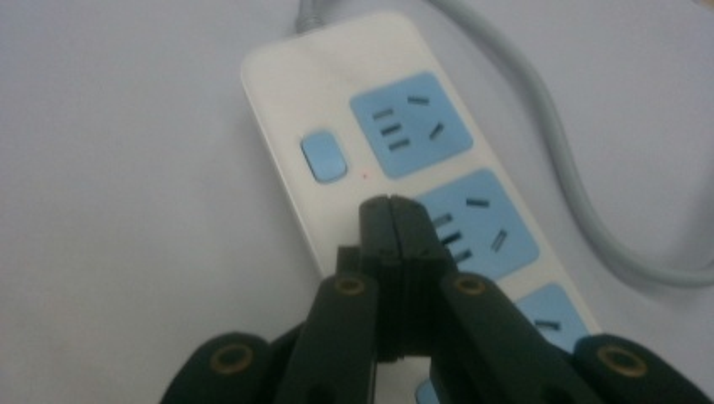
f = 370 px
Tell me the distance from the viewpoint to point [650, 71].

18.1 cm

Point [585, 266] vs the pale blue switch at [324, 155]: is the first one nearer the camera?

no

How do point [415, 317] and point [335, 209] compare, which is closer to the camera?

point [415, 317]

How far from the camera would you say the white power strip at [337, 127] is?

12.5 cm

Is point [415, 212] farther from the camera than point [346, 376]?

yes

